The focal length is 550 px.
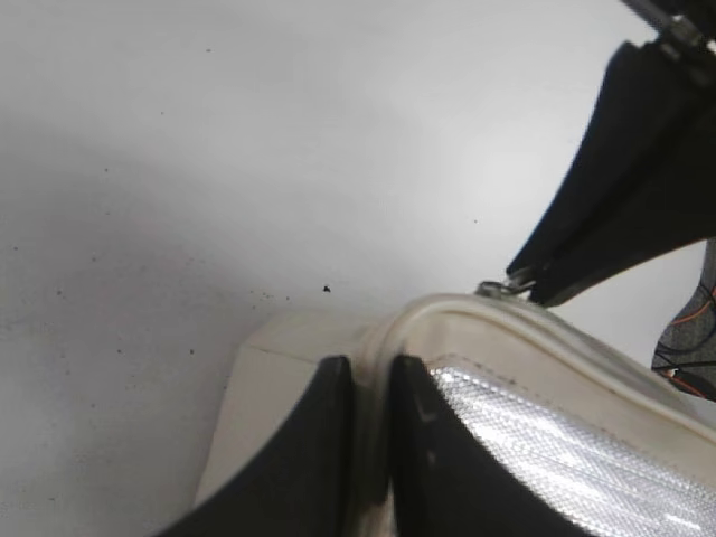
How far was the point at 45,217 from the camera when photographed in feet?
0.792

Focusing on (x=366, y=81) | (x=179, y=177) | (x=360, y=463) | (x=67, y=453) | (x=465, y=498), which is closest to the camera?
(x=465, y=498)

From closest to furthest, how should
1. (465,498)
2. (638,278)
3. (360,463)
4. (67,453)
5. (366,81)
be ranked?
(465,498), (360,463), (67,453), (366,81), (638,278)

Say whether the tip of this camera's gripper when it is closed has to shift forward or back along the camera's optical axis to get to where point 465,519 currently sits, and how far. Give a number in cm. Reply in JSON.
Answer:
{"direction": "back", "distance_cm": 5.6}

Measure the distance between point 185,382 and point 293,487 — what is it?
0.631 ft

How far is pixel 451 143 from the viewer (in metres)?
0.305

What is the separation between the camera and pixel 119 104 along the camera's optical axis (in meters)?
0.257

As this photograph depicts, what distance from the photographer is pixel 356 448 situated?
0.358ft

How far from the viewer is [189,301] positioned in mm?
254

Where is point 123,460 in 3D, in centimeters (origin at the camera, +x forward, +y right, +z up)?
(23.7, -10.0, -9.0)

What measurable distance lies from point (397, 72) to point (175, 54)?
0.115 metres

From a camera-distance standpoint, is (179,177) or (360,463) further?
(179,177)

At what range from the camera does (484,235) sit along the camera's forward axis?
30.3 centimetres

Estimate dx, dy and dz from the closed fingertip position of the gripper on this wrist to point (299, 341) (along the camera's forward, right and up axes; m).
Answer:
(0.125, -0.029, -0.005)

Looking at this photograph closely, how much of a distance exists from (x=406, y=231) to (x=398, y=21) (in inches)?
4.60

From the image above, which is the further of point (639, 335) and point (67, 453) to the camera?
point (639, 335)

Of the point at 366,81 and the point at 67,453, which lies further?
the point at 366,81

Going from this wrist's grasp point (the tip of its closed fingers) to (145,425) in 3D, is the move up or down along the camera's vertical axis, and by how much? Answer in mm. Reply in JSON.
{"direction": "down", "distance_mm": 41}

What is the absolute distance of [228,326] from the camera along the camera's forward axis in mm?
257

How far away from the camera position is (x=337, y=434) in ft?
0.288

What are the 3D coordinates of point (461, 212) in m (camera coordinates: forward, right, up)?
(0.301, 0.057, 0.021)

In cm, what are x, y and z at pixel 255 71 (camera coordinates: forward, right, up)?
(27.8, -5.2, 9.0)

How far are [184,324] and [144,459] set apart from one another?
0.193ft

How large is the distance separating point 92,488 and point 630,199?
0.232 metres

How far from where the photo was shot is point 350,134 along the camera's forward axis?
0.288 m

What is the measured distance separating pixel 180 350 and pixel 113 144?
9.9 cm

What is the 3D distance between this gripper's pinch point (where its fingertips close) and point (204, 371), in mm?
152
